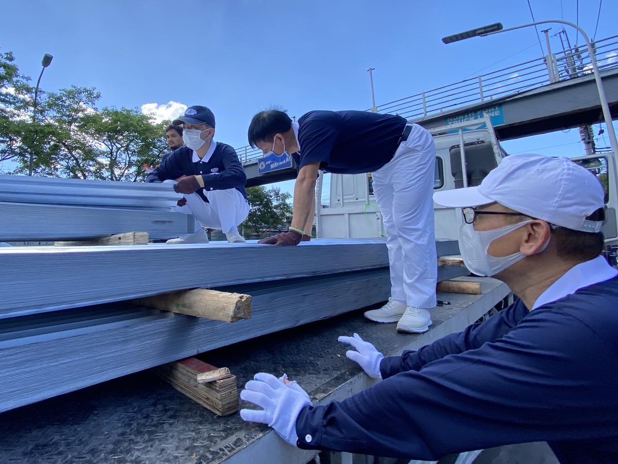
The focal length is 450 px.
What distance separates the black eyeglasses at pixel (473, 213) from the white baseball cap at pixel (536, 191)?
1: 11 cm 2: 26 cm 3: 17 cm
-> 1
Please tell me the depth of the white baseball cap at pixel (536, 191) as seen from the camera.
1: 40 cm 2: 66 cm
-> 2
Sanity check: how long is the white baseball cap at pixel (536, 191) really?
1: 13 cm 2: 25 cm
-> 2
